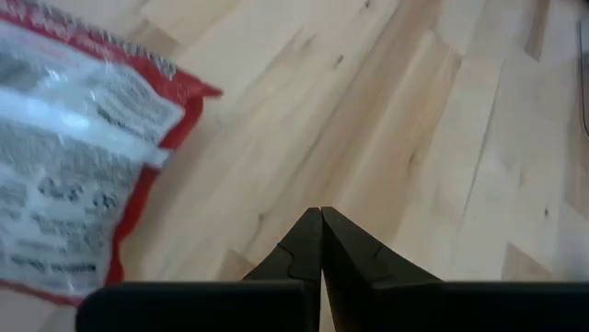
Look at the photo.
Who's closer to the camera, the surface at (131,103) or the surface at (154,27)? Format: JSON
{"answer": "surface at (131,103)"}
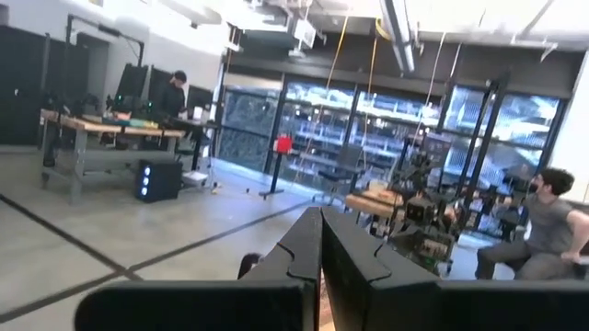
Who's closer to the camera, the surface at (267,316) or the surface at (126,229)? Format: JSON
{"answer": "surface at (267,316)"}
